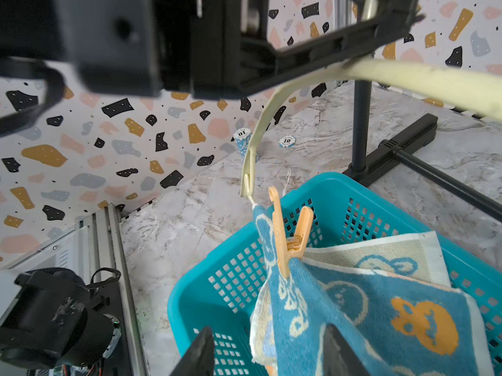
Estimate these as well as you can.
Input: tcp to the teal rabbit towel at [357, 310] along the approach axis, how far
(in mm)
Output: ~88 millimeters
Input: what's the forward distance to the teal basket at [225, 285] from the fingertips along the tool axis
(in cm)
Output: ~16 centimeters
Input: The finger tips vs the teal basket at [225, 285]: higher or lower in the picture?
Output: lower
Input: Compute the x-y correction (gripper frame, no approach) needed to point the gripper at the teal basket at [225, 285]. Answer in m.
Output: left: 0.06 meters; down: 0.13 meters
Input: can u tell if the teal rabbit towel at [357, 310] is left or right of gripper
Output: right
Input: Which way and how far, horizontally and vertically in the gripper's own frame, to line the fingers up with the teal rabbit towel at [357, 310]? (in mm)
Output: right: 78 millimeters; down: 88 millimeters
